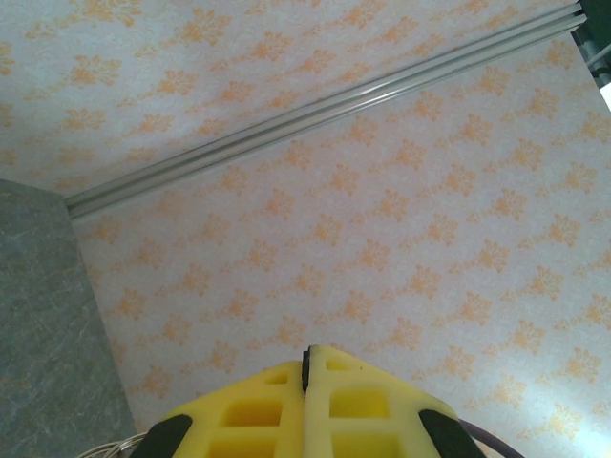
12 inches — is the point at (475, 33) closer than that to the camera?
No
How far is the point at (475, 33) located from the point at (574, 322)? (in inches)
19.8 inches
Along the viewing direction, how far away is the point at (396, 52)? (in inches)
22.8 inches
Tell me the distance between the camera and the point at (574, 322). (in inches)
24.1 inches
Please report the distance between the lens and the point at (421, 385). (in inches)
24.5 inches
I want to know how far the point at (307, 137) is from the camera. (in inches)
26.4 inches
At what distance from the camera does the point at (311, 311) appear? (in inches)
25.4 inches
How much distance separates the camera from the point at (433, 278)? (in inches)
25.1 inches
